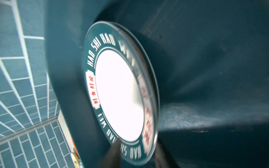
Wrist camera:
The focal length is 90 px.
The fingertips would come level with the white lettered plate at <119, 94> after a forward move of 60 millimeters.
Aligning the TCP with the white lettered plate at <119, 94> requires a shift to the left.
